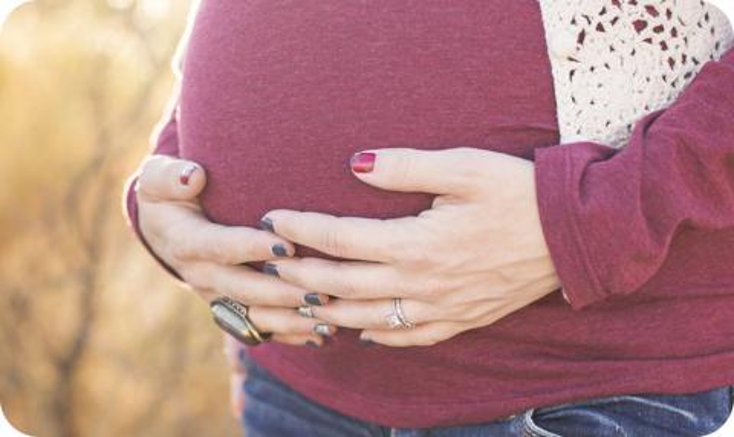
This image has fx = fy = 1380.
How far is the sleeve cuff at 563,226 located from the large oval ring at 237,321? Roughly is fine.
About 0.22 metres.
how long the sleeve cuff at 563,226 is? Roughly is fine.
About 0.09 metres, I think.
length the large oval ring at 237,321 please
Roughly is fine.
Estimated 0.04 metres.
Depth of the sleeve cuff at 563,226 from the viewer? Roughly is fine.
0.72 metres, roughly.
Find the distance between the large oval ring at 237,321 and the camera. Roughly is fine.
Looks like 0.83 metres.
